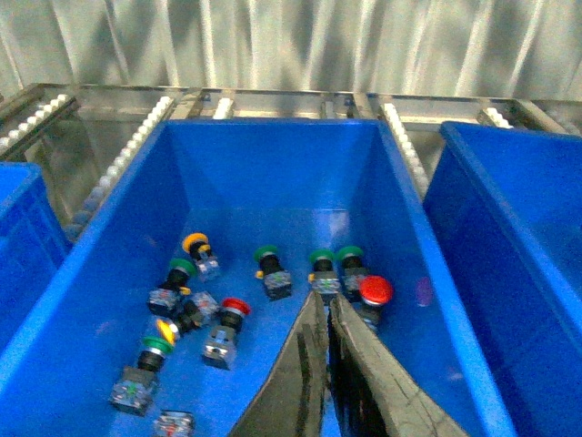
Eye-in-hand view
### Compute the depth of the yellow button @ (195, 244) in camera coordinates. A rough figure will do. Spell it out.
twenty-two inches

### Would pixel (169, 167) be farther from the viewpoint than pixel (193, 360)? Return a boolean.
true

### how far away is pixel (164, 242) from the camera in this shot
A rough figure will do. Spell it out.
twenty-one inches

